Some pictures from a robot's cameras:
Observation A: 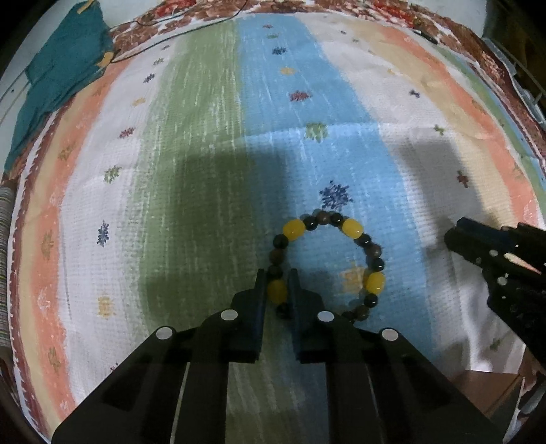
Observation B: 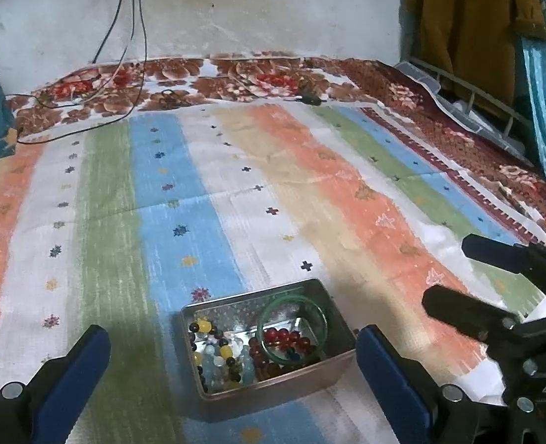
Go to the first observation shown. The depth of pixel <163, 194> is 14.1 centimeters.
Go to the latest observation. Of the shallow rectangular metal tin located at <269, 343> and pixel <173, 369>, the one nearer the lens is pixel <173, 369>.
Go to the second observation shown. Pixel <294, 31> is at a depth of 103.2 centimeters.
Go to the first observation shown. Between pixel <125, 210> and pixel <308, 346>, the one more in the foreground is pixel <308, 346>.
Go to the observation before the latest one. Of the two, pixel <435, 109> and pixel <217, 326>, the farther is pixel <435, 109>.
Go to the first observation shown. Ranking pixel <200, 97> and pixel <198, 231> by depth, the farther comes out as pixel <200, 97>.
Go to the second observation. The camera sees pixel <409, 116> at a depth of 100.6 centimeters.
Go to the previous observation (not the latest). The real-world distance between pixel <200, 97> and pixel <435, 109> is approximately 27.1 centimeters.
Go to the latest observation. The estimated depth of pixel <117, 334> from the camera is 27.5 centimeters.
